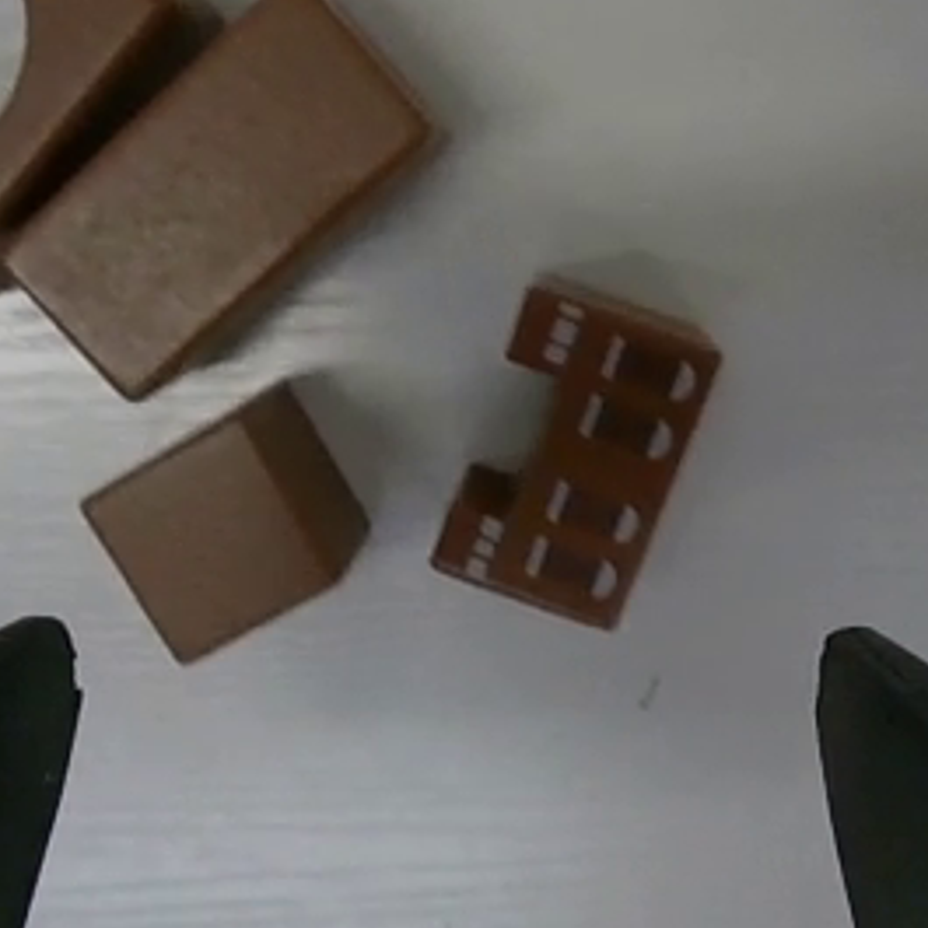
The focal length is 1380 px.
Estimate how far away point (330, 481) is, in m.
0.22
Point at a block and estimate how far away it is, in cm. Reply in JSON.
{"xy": [288, 127], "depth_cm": 18.9}
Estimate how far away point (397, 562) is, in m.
0.23
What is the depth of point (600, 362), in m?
0.19
